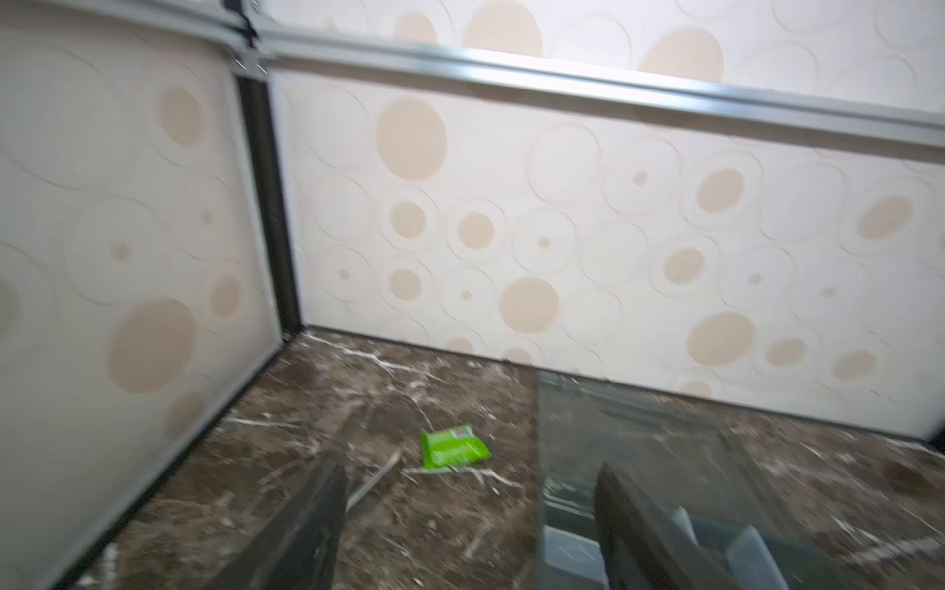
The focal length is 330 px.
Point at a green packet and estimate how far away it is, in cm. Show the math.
Position in the image: (451, 447)
Opposite edges: (424, 451), (481, 442)
Apparent span = sqrt((481 - 424)^2 + (451 - 442)^2) = 58 px
Actual span: about 7.5 cm
Distance = focal length * actual span / apparent span = 330 * 7.5 / 58 = 42.7 cm
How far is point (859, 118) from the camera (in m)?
0.400
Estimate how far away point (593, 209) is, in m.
0.506
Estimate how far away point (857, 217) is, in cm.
47.2
